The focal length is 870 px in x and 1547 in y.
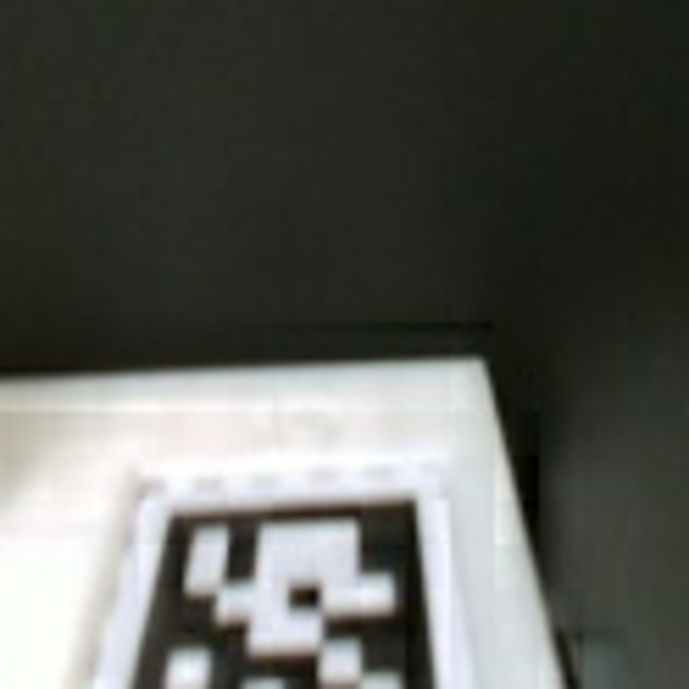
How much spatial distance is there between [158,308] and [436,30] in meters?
0.032

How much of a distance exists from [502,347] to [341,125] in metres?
0.021

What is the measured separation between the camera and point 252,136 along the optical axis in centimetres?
8.6

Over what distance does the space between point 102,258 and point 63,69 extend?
0.037 feet

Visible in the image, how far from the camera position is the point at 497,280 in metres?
0.090

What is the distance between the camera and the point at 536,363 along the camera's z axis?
0.301ft

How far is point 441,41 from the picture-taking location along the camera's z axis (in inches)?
3.32

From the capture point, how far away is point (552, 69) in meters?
0.085

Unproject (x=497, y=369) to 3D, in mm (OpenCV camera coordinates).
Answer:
(16, 1, 92)

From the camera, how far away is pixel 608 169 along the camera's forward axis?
0.286 ft

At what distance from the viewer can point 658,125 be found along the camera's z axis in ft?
0.284

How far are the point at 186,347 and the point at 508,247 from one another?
0.110 feet

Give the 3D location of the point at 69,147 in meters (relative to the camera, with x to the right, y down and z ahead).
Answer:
(-0.027, -0.011, 0.087)

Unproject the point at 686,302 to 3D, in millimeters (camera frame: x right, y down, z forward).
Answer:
(35, -2, 90)

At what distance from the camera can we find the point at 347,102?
86 millimetres

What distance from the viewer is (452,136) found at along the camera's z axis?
8.6cm
